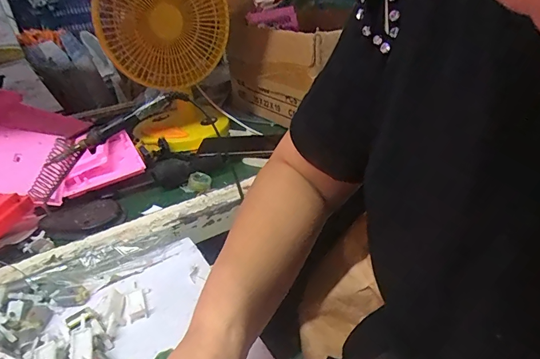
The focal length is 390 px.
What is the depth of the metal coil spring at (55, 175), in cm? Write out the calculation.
Edges: (73, 140), (35, 202)
Real size ≈ 9.6 cm
Size in pixels = sqrt((73 - 35)^2 + (202 - 140)^2) = 73 px
Depth = focal length * real size / size in pixels = 390 * 9.6 / 73 = 51.3 cm
